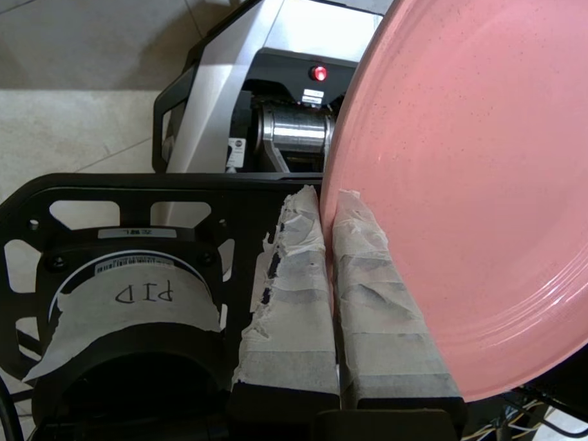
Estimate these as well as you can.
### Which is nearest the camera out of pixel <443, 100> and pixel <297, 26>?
Pixel <443, 100>.

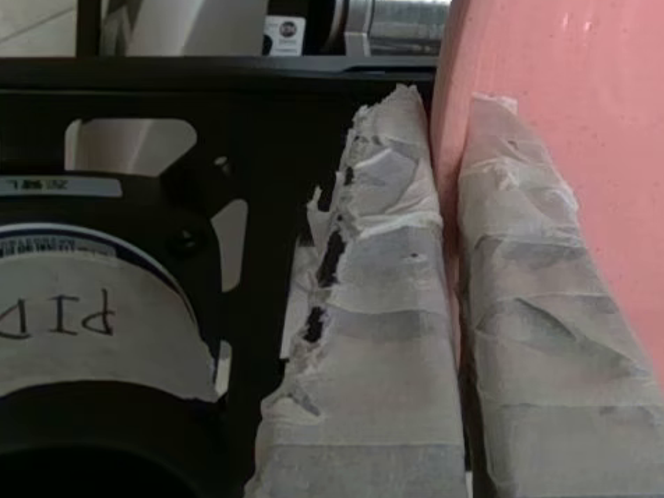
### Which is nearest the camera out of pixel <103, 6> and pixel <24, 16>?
Pixel <103, 6>.

